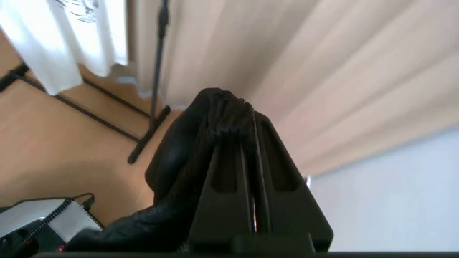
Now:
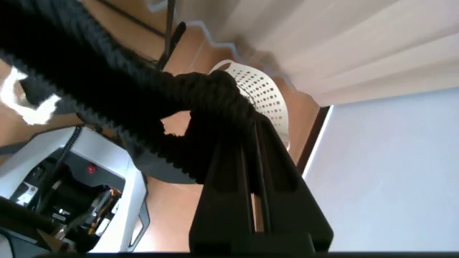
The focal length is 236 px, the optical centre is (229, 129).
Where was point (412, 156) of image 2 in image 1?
[387, 210]
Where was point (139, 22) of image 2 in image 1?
[130, 105]
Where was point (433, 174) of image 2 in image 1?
[409, 223]
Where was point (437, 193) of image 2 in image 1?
[418, 241]
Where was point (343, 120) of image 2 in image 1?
[321, 188]
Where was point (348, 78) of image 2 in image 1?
[316, 146]
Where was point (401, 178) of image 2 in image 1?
[382, 233]
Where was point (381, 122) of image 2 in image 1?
[353, 184]
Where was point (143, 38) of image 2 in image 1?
[131, 118]
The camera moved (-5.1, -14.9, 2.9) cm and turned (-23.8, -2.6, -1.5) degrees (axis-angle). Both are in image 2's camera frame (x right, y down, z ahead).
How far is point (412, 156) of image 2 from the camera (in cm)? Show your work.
In image 1: (387, 210)
Lens distortion: small
Corrected for the turn = (387, 210) rotated by (23.8, 2.6, 1.5) degrees = (393, 114)
Parallax in y = 114 - 156 = -42 px
Pixels from centre = 114 - 129 = -15 px
Depth = (focal length * move down - pixels from centre * move ahead) / parallax = (236 * (-14.9) - (-15) * 2.9) / (-42) = (-3516.4 - (-43.5)) / (-42) = -3472.9 / (-42) = 82.7 cm
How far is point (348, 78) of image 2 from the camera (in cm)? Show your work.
In image 1: (316, 146)
Lens distortion: small
Corrected for the turn = (316, 146) rotated by (23.8, 2.6, 1.5) degrees = (335, 47)
Parallax in y = 47 - 78 = -31 px
Pixels from centre = 47 - 129 = -82 px
Depth = (focal length * move down - pixels from centre * move ahead) / parallax = (236 * (-14.9) - (-82) * 2.9) / (-31) = (-3516.4 - (-237.8)) / (-31) = -3278.6 / (-31) = 105.8 cm
